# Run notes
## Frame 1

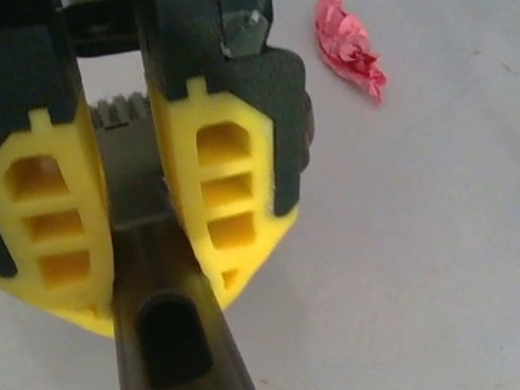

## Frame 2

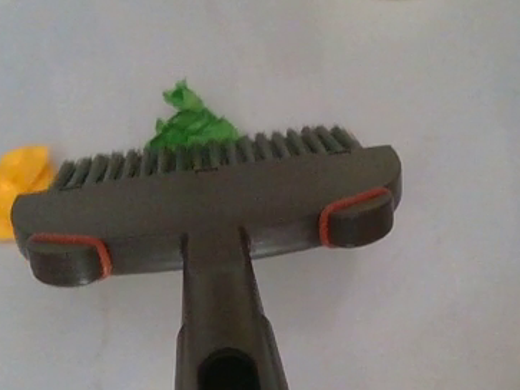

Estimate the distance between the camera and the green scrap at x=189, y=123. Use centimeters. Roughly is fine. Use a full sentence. Seen from the camera, the green scrap at x=189, y=123 lies at a depth of 30cm.
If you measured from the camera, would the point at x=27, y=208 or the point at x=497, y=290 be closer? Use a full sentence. Comparing the point at x=27, y=208 and the point at x=497, y=290, the smaller distance from the camera belongs to the point at x=27, y=208.
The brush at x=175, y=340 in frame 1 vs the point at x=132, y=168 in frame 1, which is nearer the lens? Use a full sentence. Between the brush at x=175, y=340 in frame 1 and the point at x=132, y=168 in frame 1, the one that comes first in depth is the brush at x=175, y=340 in frame 1.
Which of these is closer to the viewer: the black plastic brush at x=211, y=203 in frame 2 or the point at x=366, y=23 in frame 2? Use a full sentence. The black plastic brush at x=211, y=203 in frame 2 and the point at x=366, y=23 in frame 2 differ in depth, and the closer of them is the black plastic brush at x=211, y=203 in frame 2.
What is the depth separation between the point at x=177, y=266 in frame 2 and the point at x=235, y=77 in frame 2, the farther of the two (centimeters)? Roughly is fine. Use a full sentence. Subtracting the depth of the point at x=177, y=266 in frame 2 from that of the point at x=235, y=77 in frame 2 gives 14cm.
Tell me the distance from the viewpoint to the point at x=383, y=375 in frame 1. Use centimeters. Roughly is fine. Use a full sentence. The depth of the point at x=383, y=375 in frame 1 is 28cm.
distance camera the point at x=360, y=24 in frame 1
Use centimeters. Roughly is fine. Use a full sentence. The point at x=360, y=24 in frame 1 has a depth from the camera of 41cm.
